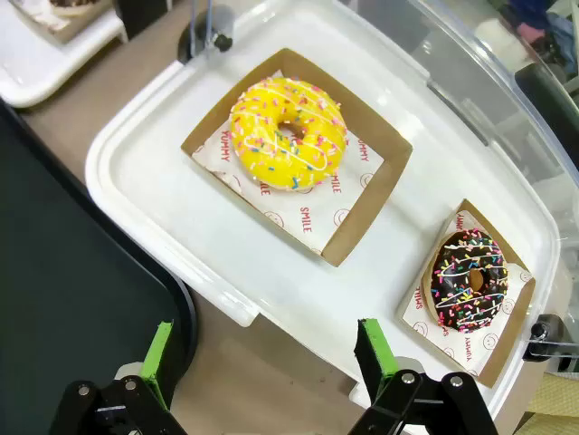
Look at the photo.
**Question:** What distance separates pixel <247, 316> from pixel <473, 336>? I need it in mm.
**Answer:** ~220 millimetres

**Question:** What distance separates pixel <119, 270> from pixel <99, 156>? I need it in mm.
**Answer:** ~88 millimetres

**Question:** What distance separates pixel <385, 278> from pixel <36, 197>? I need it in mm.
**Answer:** ~310 millimetres

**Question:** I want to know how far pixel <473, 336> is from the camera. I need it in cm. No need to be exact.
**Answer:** ~27 centimetres

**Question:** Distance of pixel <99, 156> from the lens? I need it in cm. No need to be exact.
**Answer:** ~22 centimetres

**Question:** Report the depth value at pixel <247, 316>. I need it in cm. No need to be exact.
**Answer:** ~22 centimetres

